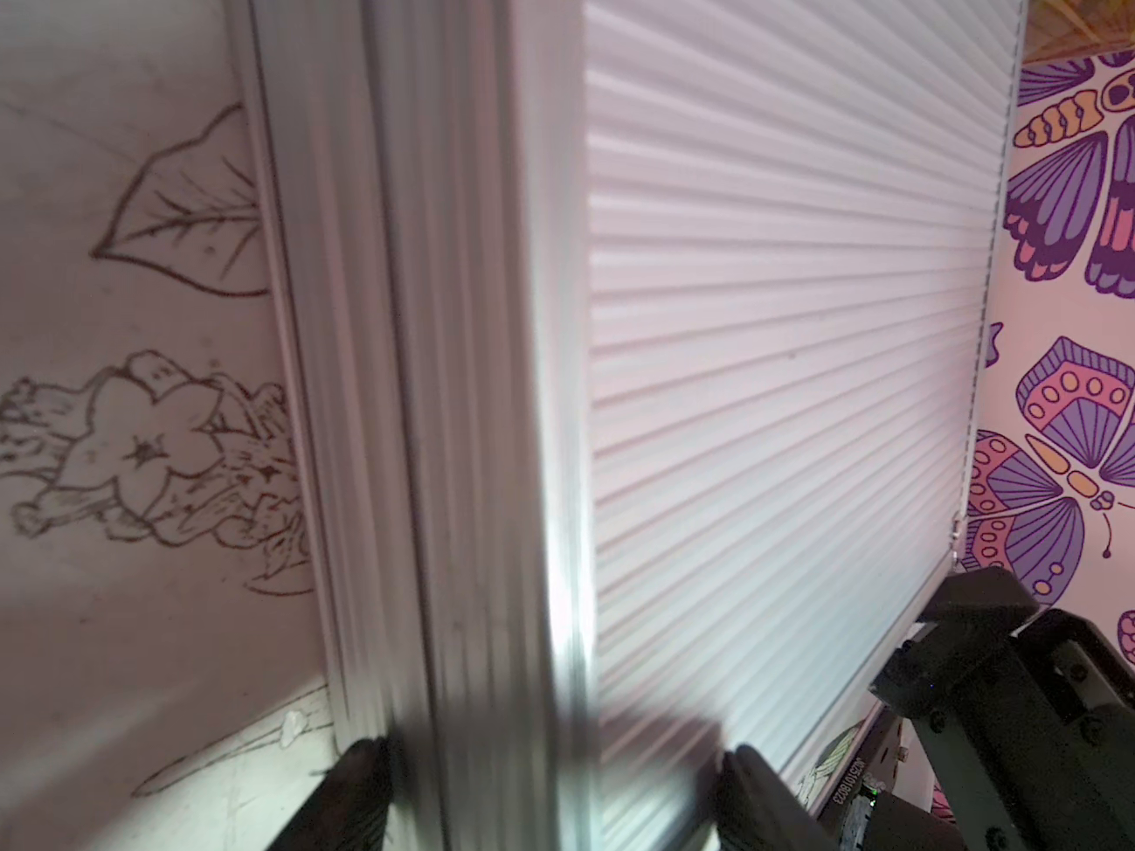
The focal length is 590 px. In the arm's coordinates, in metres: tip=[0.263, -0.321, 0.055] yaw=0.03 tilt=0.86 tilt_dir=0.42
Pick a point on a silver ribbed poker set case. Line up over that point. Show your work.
Silver ribbed poker set case: at (633, 161)
Going straight down, the gripper lands at: (558, 776)
Offset right in the image ~ -0.013 m, after correcting for the viewing angle (in raw pixels, the point is right of the landing spot)
Offset up in the image ~ 0.081 m
Image right, in the arm's axes = (cos(yaw), sin(yaw)) = (cos(0.03), sin(0.03)) = (1.000, 0.030)
Image up, in the arm's axes = (-sin(yaw), cos(yaw)) = (-0.030, 1.000)
Move = offset right * image right + offset up * image up = -0.013 * (1.000, 0.030) + 0.081 * (-0.030, 1.000) = (-0.015, 0.081) m
Goal = tip + move = (0.263, -0.321) + (-0.015, 0.081) = (0.248, -0.240) m
Distance to move = sqrt((-0.015)**2 + 0.081**2) = 0.082 m
Already lined up (within 0.02 m)? 0.082 >= 0.02, so no
